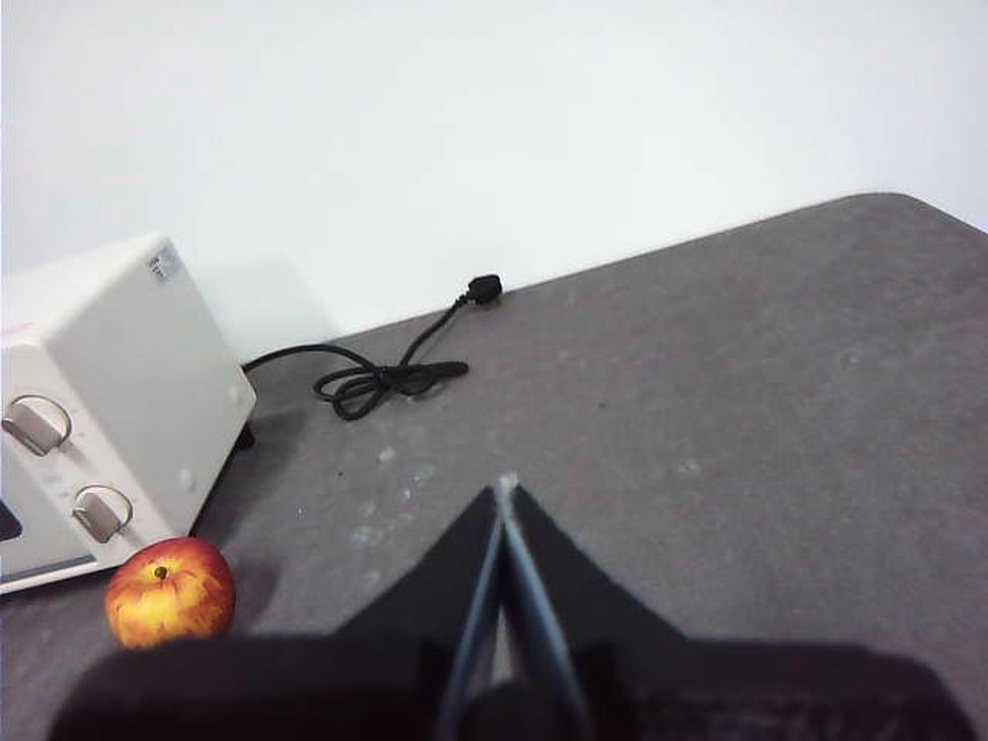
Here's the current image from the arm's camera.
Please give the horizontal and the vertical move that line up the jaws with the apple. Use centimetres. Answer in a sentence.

Aiming the tool tip at the apple without moving forward requires 19.8 centimeters to the left and 20.1 centimeters down.

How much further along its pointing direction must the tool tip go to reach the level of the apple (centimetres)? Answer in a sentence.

In the pointing direction, the distance still to close between the jaws and the apple is 23.6 centimeters.

